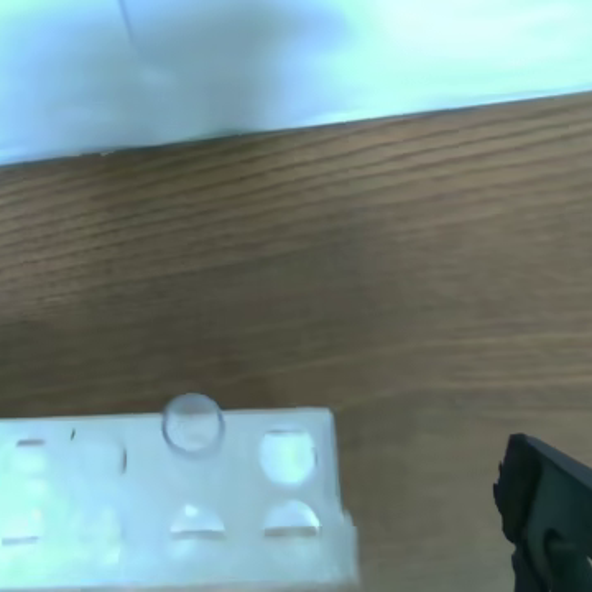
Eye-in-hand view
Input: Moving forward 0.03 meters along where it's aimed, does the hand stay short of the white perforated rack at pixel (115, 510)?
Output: yes
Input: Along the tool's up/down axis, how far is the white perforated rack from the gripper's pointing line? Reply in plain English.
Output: 0.072 meters down relative to the gripper axis.
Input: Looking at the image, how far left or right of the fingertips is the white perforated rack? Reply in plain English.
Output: Roughly 0.041 meters left.
